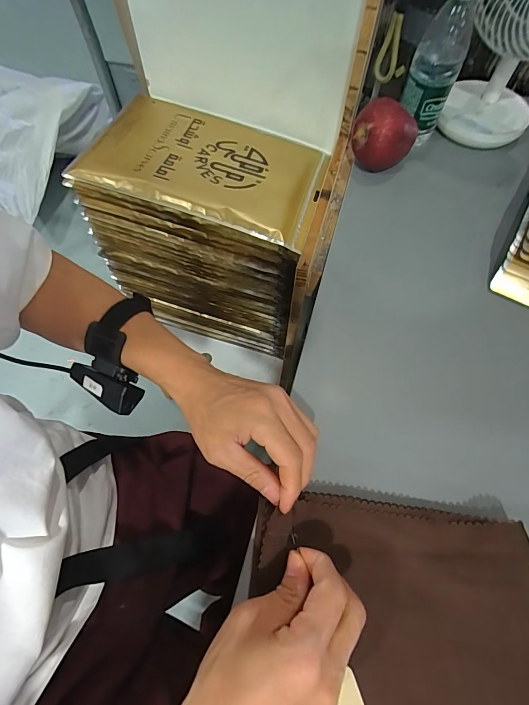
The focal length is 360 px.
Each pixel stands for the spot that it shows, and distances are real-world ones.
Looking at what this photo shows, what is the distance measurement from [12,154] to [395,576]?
144.3 cm

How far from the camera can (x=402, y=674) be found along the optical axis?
246 mm

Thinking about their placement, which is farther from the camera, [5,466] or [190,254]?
[190,254]

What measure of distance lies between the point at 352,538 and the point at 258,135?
606 millimetres

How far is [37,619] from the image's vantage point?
26.3cm

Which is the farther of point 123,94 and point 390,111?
point 123,94

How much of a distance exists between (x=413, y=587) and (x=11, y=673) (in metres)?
0.30

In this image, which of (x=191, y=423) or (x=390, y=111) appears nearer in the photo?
(x=191, y=423)

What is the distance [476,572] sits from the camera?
273mm

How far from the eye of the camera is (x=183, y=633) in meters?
0.41

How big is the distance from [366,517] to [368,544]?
20 millimetres

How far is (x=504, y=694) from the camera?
0.24 m

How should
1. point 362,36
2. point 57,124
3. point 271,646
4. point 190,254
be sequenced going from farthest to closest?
point 57,124, point 190,254, point 362,36, point 271,646

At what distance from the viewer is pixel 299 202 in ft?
1.79

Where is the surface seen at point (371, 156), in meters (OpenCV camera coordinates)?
(0.142, -0.260, 0.488)

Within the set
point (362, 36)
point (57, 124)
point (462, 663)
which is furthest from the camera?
point (57, 124)

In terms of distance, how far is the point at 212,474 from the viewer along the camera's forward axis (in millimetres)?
456

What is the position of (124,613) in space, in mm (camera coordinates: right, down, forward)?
(-136, 255, 333)

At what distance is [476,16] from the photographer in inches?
17.60

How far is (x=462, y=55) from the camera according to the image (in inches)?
18.23

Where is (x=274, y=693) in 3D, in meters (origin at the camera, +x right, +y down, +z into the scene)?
(0.005, 0.186, 0.185)

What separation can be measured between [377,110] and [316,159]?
0.16 metres

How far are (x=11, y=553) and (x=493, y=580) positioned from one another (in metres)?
0.38
